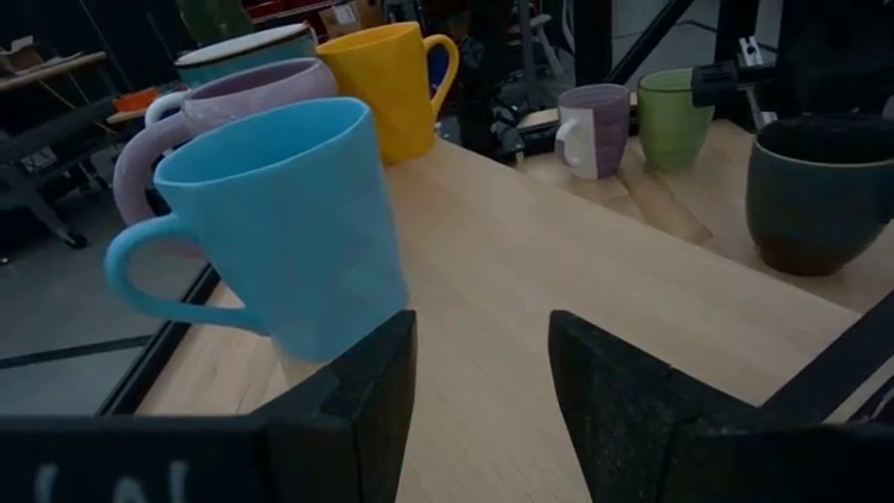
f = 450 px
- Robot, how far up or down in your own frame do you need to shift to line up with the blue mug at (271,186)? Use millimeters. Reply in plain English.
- Estimate: 25 millimeters up.
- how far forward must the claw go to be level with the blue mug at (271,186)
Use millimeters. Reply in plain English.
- It's 54 millimeters.
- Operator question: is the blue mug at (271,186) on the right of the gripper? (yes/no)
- no
